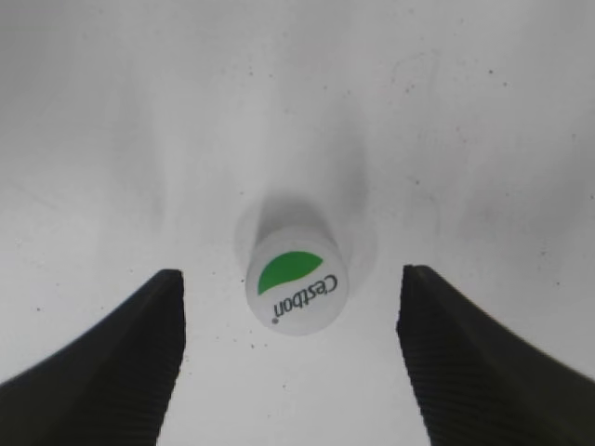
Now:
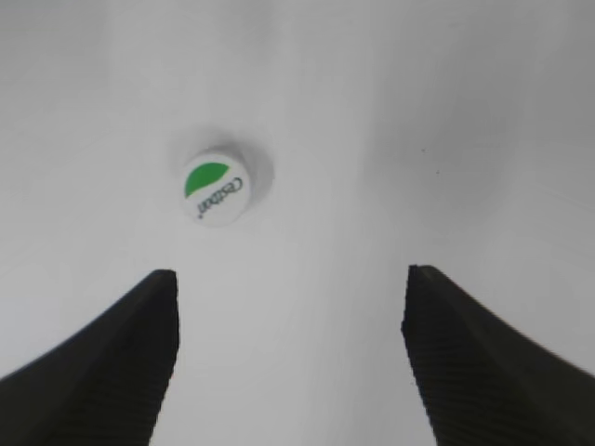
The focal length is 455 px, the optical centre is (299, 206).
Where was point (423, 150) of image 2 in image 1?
[576, 256]
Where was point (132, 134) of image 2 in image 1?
[193, 198]
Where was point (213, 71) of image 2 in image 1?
[314, 127]
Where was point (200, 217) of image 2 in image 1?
[275, 322]
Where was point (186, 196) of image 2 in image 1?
[259, 292]
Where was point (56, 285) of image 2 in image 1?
hidden
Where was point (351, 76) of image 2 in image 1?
[498, 153]
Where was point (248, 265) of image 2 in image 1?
[321, 380]
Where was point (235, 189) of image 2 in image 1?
[327, 289]
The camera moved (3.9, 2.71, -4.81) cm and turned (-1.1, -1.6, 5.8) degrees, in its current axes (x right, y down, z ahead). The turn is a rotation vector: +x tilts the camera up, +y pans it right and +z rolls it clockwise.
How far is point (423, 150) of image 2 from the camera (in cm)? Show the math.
In image 1: (576, 256)
Lens distortion: small
With the camera's turn undone = (576, 256) rotated by (1.1, 1.6, -5.8) degrees = (597, 219)
Shift in x = 597 - 423 = 174 px
Pixels from centre = 597 - 299 = 298 px
Depth = (focal length * move right - pixels from centre * move ahead) / shift = (455 * 3.9 - 298 * (-4.81)) / 174 = (1774.5 - (-1433.38)) / 174 = 3207.88 / 174 = 18.4 cm
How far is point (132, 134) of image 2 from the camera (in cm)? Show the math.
In image 1: (193, 198)
Lens distortion: small
With the camera's turn undone = (193, 198) rotated by (1.1, 1.6, -5.8) degrees = (206, 199)
Shift in x = 206 - 132 = 74 px
Pixels from centre = 206 - 299 = -93 px
Depth = (focal length * move right - pixels from centre * move ahead) / shift = (455 * 3.9 - (-93) * (-4.81)) / 74 = (1774.5 - 447.33) / 74 = 1327.17 / 74 = 17.9 cm
